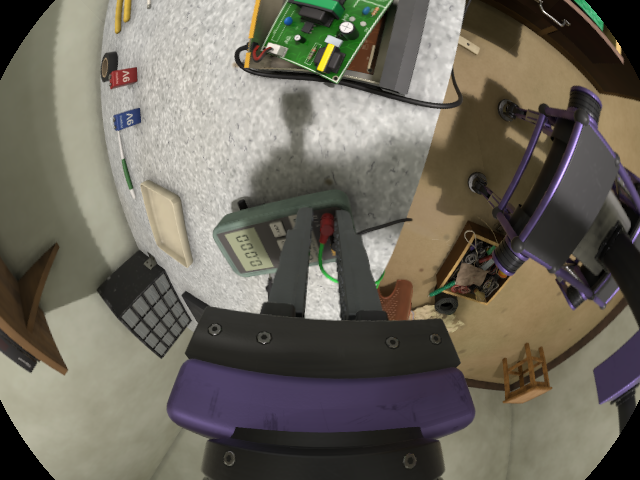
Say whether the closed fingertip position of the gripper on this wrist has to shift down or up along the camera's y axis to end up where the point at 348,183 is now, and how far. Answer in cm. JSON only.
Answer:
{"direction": "up", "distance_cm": 3.4}

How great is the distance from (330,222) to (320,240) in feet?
0.057

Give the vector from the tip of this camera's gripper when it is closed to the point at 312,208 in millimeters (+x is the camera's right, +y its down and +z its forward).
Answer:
(-8, -7, -6)

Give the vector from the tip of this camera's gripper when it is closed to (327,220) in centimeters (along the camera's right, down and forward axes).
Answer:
(0.3, 0.2, -1.0)

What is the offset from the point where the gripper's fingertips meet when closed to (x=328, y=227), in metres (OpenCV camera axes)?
(0.003, 0.008, -0.014)

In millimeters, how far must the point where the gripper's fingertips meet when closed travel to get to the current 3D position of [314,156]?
60

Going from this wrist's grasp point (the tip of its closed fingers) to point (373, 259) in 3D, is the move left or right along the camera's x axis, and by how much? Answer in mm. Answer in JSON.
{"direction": "right", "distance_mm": 54}

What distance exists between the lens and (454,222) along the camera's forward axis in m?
0.880

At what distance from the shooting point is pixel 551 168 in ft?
0.815

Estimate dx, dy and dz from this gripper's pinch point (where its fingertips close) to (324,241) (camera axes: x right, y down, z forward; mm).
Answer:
(1, 18, -4)

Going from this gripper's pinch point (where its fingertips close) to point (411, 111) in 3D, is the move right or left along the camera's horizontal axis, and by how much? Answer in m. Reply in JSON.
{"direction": "right", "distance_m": 0.066}

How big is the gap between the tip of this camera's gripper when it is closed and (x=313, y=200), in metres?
0.017

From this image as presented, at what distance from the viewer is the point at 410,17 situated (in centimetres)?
6.7

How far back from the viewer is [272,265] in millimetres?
202

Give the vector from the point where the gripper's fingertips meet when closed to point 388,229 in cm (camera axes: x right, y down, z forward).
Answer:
(6.2, 0.7, 3.0)

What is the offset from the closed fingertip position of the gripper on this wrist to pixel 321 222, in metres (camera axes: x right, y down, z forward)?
(-0.002, 0.004, -0.008)

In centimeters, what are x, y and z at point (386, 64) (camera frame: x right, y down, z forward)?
(3.9, -10.2, 9.2)

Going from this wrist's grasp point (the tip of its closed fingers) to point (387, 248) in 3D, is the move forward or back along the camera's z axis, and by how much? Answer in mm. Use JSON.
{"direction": "forward", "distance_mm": 43}

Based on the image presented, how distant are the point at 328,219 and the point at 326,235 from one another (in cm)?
1.2
